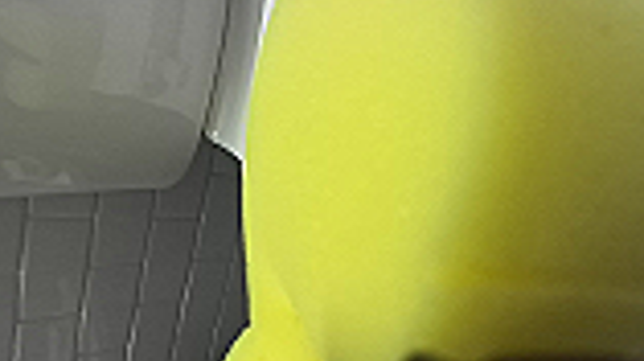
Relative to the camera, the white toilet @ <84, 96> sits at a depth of 30 cm.
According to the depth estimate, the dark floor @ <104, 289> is 55 cm from the camera.
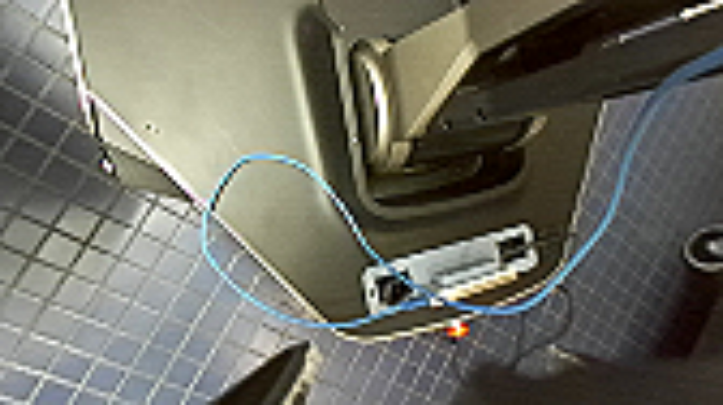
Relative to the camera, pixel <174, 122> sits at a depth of 34 cm.
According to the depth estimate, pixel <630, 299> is 104 cm from the camera.
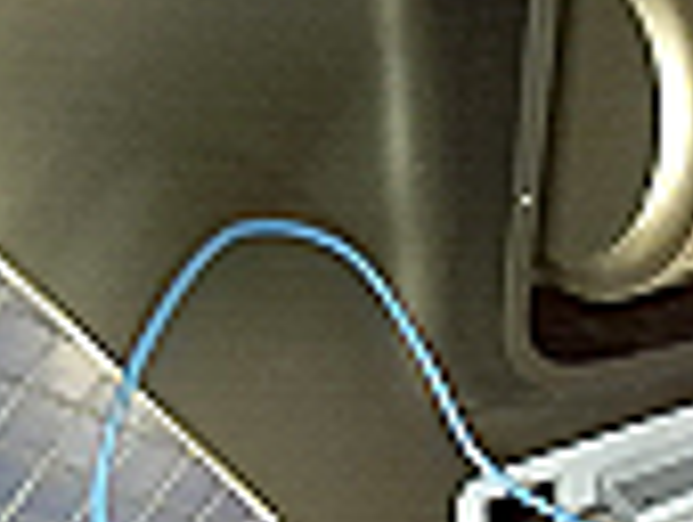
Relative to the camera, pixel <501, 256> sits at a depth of 25 cm.
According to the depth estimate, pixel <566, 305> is 32 cm from the camera.
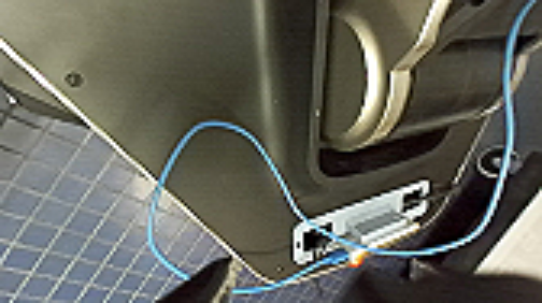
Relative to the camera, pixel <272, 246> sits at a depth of 31 cm.
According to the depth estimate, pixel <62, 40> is 18 cm from the camera.
